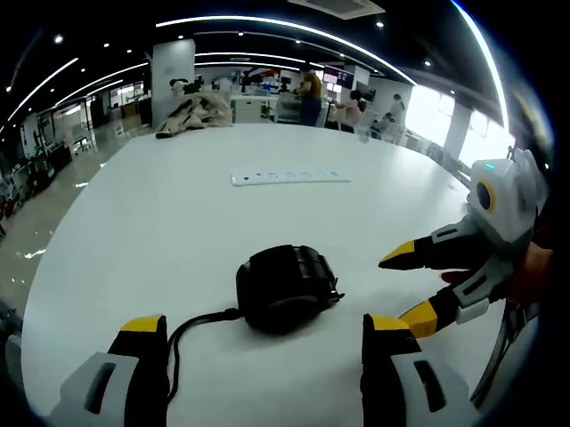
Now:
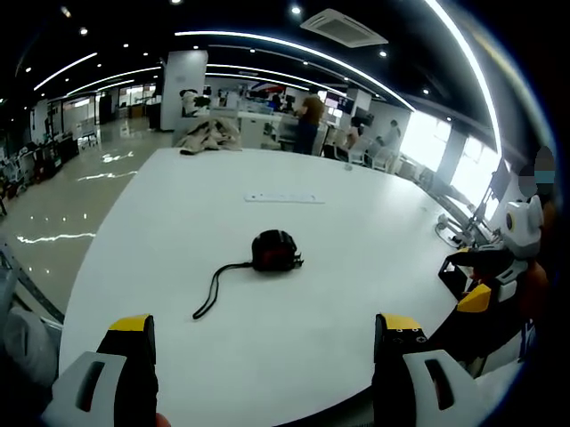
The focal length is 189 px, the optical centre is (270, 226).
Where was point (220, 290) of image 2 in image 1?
[183, 368]
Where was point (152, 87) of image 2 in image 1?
[142, 84]
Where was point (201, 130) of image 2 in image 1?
[184, 110]
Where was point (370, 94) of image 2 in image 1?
[368, 70]
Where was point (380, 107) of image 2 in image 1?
[380, 82]
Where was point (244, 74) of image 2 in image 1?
[235, 60]
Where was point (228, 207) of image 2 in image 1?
[205, 198]
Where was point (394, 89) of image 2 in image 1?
[394, 63]
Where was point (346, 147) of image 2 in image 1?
[351, 122]
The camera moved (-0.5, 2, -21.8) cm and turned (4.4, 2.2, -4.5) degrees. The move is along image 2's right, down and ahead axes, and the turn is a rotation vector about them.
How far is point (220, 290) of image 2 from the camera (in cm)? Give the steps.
Match in image 1: (183, 368)
Lens distortion: too large to triangulate
Depth ~ 33.3 cm
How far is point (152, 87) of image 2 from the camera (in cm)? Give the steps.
Match in image 1: (142, 84)
Lens distortion: too large to triangulate
Depth ~ 366.9 cm
